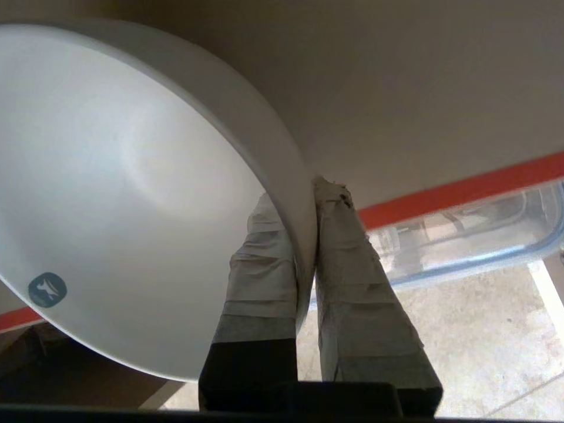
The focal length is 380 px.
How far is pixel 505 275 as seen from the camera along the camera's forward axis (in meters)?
0.586

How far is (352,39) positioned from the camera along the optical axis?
0.145m

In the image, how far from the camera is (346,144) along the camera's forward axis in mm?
150

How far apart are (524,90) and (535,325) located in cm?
58.0

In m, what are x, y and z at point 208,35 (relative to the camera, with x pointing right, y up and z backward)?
(-0.031, 0.074, -0.159)

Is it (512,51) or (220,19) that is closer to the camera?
(512,51)

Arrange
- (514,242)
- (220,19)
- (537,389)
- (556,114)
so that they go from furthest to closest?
(537,389) > (514,242) > (220,19) > (556,114)

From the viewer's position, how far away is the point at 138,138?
161 mm

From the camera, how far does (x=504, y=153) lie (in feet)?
0.439

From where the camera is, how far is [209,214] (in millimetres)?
173

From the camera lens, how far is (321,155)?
15.4cm

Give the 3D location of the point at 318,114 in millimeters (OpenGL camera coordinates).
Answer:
(14, 39, -152)

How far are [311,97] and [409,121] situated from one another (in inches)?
1.55

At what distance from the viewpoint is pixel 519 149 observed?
13.2 cm

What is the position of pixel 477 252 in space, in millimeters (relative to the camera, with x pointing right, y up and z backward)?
(161, -34, -316)

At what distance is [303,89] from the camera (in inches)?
6.02

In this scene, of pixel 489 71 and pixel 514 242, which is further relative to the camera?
pixel 514 242

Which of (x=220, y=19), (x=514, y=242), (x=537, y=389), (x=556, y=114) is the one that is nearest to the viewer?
(x=556, y=114)

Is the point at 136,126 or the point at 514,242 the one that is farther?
the point at 514,242

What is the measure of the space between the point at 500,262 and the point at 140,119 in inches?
11.53

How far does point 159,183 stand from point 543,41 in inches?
6.16

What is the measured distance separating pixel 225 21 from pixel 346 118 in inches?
2.55

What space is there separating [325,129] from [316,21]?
0.041m
